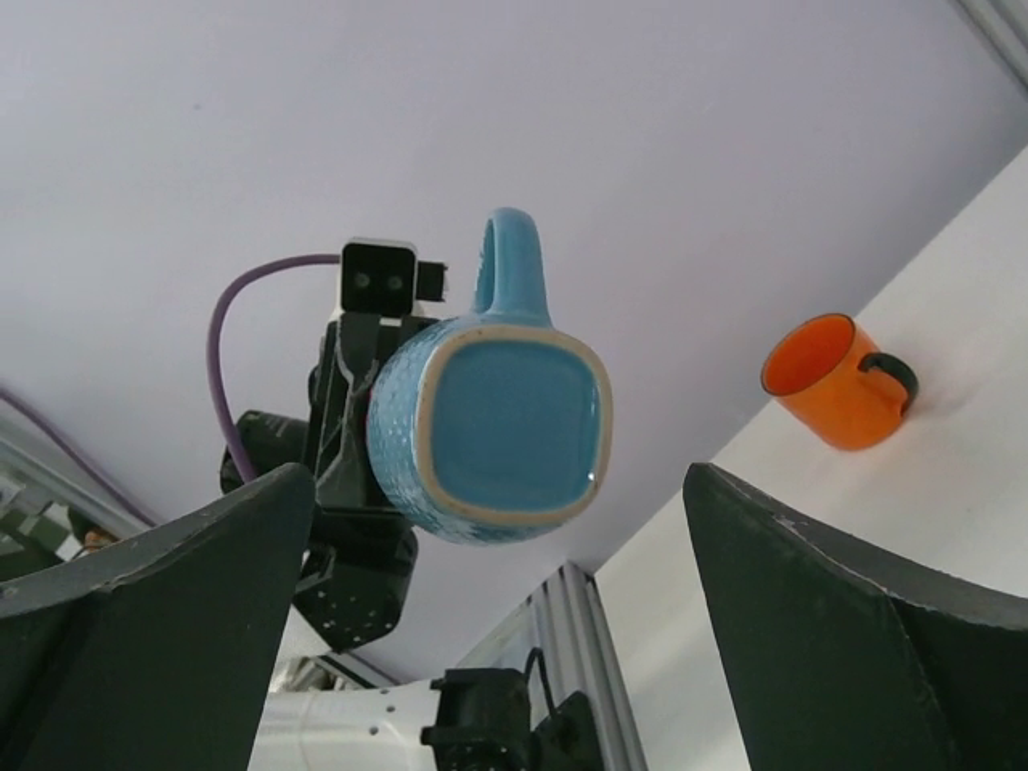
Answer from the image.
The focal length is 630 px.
> Is the orange cup at (x=829, y=376) less than 0.06 meters wide from edge to edge? Answer in JSON.
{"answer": false}
> Moving the light blue cup at (x=490, y=413) so it sits at the orange cup at (x=829, y=376): farther from the camera, or closer to the camera? Answer in JSON.
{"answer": "farther"}
> If the orange cup at (x=829, y=376) stays put, which way does the light blue cup at (x=490, y=413) go to reach it, right or left? Answer in JSON.
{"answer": "right"}
